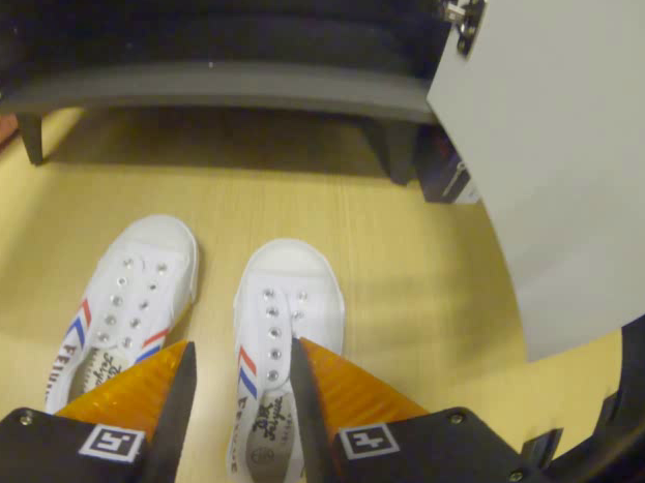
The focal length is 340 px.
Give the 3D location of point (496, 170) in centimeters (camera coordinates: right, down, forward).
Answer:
(11.9, -4.9, 19.7)

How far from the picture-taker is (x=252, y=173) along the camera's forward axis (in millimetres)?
374

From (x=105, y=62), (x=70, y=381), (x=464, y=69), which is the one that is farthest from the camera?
(x=105, y=62)

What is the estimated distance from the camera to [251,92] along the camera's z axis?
0.827 feet

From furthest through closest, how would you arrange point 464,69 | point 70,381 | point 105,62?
point 105,62 > point 464,69 > point 70,381

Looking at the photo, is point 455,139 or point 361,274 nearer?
point 455,139

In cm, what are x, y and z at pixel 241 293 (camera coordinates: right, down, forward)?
(-6.3, 4.8, 25.7)

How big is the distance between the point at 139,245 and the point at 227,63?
0.217 m

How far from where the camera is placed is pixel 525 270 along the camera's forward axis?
0.569 feet

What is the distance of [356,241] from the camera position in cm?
34.5

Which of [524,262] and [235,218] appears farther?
[235,218]

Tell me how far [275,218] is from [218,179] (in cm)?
8.9

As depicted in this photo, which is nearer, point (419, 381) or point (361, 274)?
point (419, 381)

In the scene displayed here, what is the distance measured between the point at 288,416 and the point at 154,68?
36.3cm

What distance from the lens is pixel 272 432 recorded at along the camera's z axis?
186 millimetres

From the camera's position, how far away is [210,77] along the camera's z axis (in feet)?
0.848

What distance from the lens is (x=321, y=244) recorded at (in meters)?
0.335

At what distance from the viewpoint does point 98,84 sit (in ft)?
0.771

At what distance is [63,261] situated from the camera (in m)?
0.262

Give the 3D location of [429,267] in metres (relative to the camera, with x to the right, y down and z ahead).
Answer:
(0.114, 0.032, 0.341)

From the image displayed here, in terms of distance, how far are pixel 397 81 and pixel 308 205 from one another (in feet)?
0.588

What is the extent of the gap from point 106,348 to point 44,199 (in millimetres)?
247

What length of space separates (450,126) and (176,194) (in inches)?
11.33
